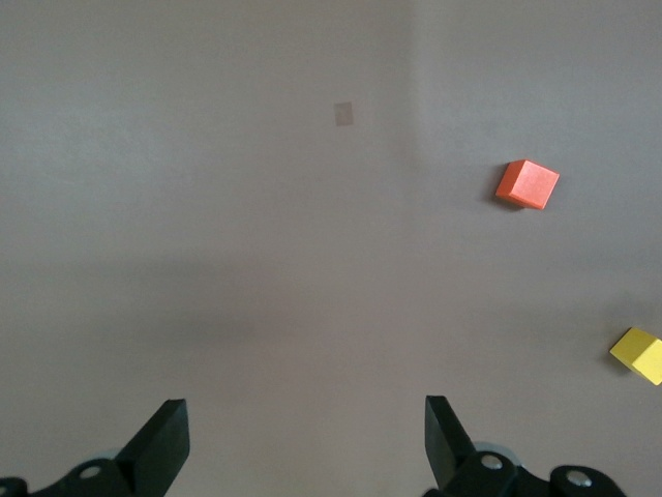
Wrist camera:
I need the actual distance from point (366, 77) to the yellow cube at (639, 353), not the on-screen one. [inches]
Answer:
20.5 in.
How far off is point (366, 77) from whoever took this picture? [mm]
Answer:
524 mm.
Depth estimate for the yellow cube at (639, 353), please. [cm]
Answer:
53.7 cm.
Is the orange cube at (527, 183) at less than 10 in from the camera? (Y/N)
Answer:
N.
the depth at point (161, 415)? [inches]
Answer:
5.5 in.
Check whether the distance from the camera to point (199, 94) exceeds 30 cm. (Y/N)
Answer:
Y.
